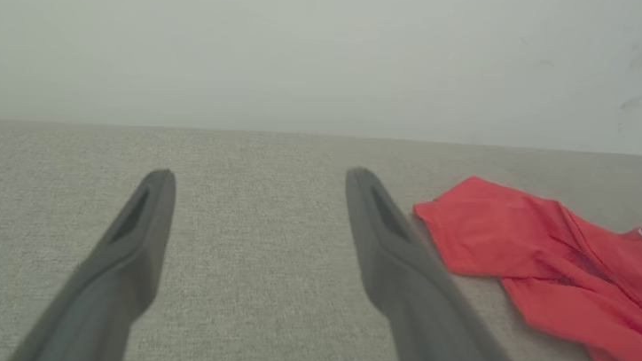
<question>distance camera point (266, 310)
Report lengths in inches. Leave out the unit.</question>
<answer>9.6</answer>
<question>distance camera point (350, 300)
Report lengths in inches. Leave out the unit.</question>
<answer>10.4</answer>
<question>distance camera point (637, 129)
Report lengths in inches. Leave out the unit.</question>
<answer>31.9</answer>
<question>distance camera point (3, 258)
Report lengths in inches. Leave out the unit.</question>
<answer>9.2</answer>
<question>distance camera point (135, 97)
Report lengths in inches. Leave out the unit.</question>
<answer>21.6</answer>
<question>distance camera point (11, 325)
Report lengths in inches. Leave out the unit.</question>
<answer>8.0</answer>
